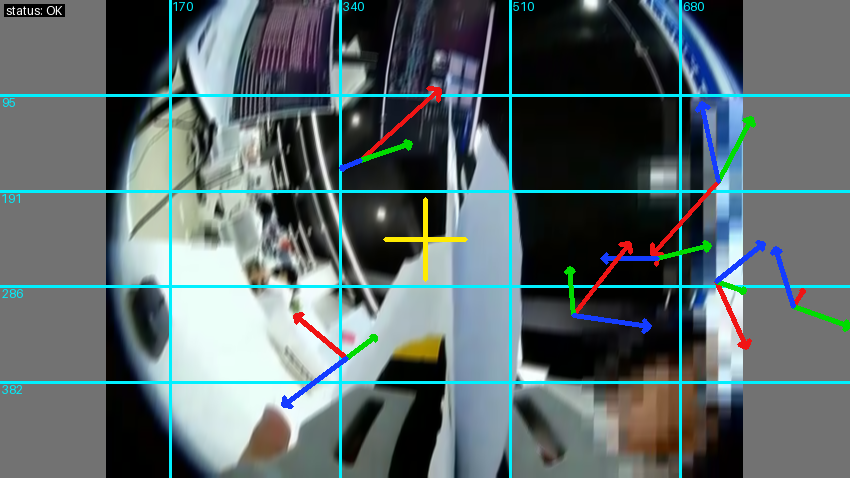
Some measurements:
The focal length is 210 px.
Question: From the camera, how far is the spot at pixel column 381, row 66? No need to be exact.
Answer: 0.4 m.

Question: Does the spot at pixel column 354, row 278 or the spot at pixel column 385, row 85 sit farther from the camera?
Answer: The spot at pixel column 354, row 278.

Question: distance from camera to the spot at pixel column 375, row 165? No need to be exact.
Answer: 3.0 m.

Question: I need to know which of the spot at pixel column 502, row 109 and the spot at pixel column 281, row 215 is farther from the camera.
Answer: The spot at pixel column 281, row 215.

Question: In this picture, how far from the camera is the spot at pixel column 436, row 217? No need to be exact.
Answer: 2.8 m.

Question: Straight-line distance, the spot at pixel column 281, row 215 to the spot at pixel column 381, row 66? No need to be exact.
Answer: 3.1 m.

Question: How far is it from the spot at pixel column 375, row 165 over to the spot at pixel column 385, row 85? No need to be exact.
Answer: 2.9 m.

